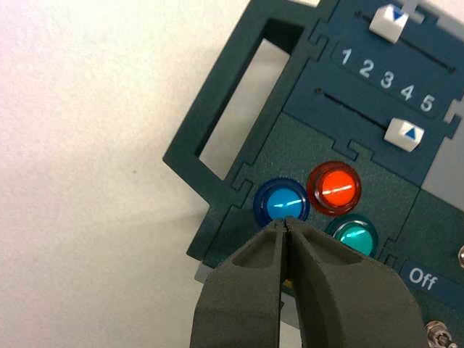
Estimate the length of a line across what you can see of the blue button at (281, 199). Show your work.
Real span ~ 3.1 cm
Opposite edges: (253, 204), (307, 196)
Span in the image = sqrt((307 - 253)**2 + (204 - 196)**2) = 55 px
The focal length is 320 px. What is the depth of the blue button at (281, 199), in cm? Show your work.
Distance from the camera = focal length * real span / span in the image = 320 * 3.1 / 55 = 18.0 cm
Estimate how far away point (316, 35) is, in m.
0.190
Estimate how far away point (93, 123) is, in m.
0.255
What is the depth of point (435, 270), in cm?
19.5
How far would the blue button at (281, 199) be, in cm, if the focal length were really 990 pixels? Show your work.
Distance from the camera = focal length * real span / span in the image = 990 * 3.1 / 55 = 55.8 cm
